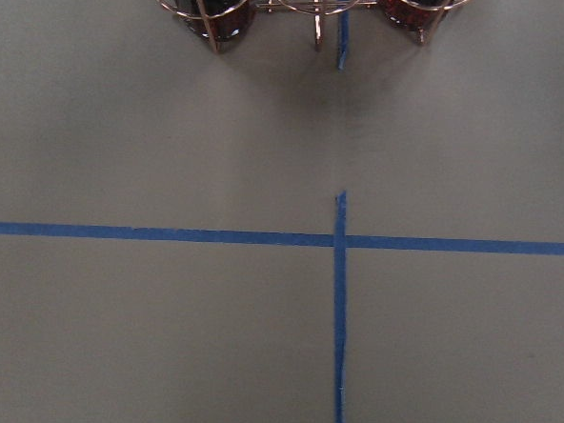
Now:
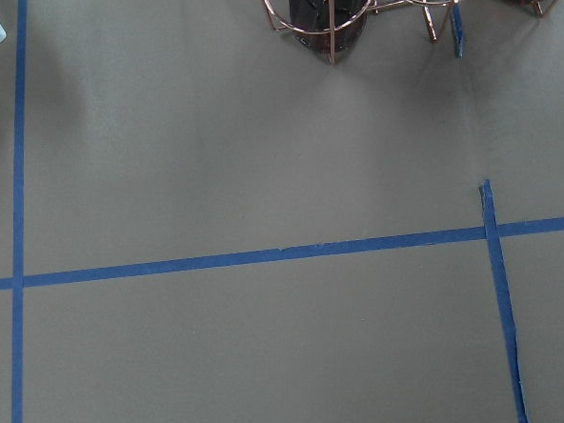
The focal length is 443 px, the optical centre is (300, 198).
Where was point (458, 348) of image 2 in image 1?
[288, 348]
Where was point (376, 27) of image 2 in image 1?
[266, 25]
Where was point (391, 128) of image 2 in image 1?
[263, 126]
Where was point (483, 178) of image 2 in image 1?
[340, 189]
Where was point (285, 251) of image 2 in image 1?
[136, 232]
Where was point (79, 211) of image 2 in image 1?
out of view
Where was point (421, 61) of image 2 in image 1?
[304, 67]
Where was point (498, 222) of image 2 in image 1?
[347, 233]
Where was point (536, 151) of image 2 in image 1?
[394, 171]
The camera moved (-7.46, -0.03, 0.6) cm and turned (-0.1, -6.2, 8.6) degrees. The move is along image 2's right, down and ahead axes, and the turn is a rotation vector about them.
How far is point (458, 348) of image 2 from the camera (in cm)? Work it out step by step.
Same point in image 1: (288, 348)
Lens distortion: small
With the camera's turn undone = (288, 348) rotated by (0.1, 6.2, -8.6) degrees = (359, 344)
Parallax in x = 359 − 458 = -99 px
Pixels from centre = 359 − 300 = 59 px
Depth = (focal length × move right − pixels from centre × move ahead) ÷ parallax = (443 × (-7.46) − 59 × 0.6) ÷ (-99) = (-3304.78 − 35.4) ÷ (-99) = -3340.18 ÷ (-99) = 33.7 cm
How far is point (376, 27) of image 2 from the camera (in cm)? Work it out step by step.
Same point in image 1: (266, 25)
Lens distortion: small
With the camera's turn undone = (266, 25) rotated by (0.1, 6.2, -8.6) degrees = (288, 28)
Parallax in x = 288 − 376 = -88 px
Pixels from centre = 288 − 300 = -12 px
Depth = (focal length × move right − pixels from centre × move ahead) ÷ parallax = (443 × (-7.46) − (-12) × 0.6) ÷ (-88) = (-3304.78 − (-7.2)) ÷ (-88) = -3297.58 ÷ (-88) = 37.5 cm
